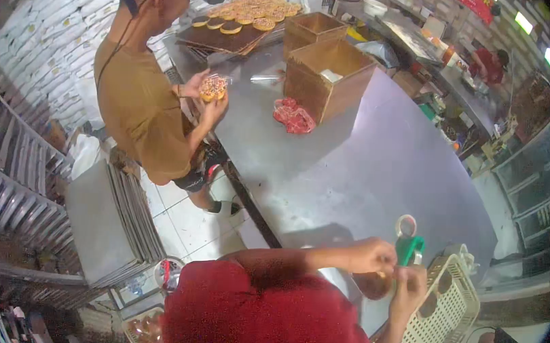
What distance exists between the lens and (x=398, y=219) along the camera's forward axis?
2.185 feet

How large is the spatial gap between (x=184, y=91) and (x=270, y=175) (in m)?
0.444

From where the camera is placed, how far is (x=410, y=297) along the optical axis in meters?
0.285

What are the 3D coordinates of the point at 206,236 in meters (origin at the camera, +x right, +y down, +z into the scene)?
(-0.492, 0.474, 1.408)

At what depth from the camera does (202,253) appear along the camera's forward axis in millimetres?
1344

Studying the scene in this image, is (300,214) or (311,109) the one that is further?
(311,109)

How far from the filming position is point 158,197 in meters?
1.471

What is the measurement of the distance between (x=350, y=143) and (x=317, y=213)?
30.8 cm

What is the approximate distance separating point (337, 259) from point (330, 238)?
0.261 m

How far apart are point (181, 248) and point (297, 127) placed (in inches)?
45.66

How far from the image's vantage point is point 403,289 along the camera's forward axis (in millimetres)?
305

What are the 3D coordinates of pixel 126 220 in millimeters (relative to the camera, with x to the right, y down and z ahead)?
(-855, 283, 962)

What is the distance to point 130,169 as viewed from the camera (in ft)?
4.524

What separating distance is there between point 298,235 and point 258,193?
0.191 m

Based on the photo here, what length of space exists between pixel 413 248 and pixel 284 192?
0.483 metres

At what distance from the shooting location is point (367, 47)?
1565mm

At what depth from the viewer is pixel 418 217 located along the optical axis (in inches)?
27.19

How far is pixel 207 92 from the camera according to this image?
0.665m

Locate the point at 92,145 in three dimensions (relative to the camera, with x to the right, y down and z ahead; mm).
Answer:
(-1464, -214, 1197)
